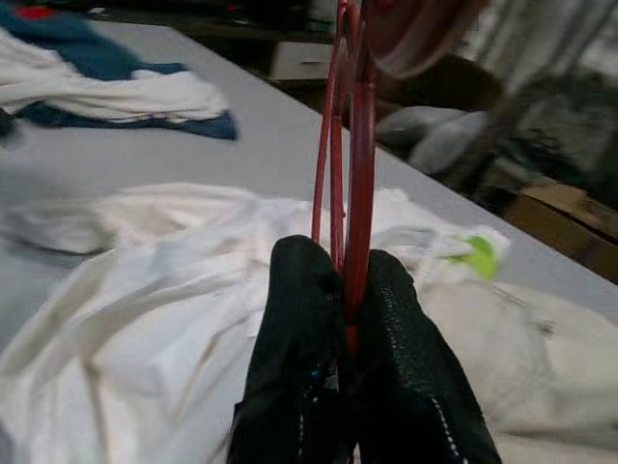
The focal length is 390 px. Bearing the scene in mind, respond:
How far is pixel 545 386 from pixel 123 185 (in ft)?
1.561

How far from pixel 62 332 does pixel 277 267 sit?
0.806 ft

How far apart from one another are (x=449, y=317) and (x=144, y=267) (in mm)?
236

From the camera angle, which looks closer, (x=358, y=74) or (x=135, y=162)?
(x=358, y=74)

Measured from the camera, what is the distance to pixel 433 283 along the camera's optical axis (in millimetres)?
316

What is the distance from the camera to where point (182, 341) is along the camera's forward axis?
24.8 cm

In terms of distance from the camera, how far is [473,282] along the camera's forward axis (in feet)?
1.091

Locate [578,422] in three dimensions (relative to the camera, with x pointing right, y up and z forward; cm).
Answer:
(17.7, -12.6, 25.4)

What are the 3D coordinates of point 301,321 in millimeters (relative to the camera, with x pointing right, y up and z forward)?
(-1, -15, 64)

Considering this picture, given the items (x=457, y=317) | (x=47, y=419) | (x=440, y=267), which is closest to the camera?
(x=47, y=419)

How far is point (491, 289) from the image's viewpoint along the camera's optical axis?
33.1 cm

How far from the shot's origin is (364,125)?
0.232ft

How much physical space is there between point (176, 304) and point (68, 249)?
0.182 metres

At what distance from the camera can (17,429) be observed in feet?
0.742

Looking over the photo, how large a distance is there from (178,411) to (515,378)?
0.755 feet

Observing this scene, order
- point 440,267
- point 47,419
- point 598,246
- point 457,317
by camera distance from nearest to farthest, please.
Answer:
point 47,419 → point 457,317 → point 440,267 → point 598,246

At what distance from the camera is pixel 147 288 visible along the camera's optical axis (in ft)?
0.916

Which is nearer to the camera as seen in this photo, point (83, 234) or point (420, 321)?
point (420, 321)

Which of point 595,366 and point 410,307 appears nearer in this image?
point 410,307

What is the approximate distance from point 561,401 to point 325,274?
27.6 cm

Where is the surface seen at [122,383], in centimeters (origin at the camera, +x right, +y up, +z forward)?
(-11.3, -9.4, 23.9)

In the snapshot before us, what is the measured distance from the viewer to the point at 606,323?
31.7 cm

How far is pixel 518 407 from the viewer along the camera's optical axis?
26.3cm
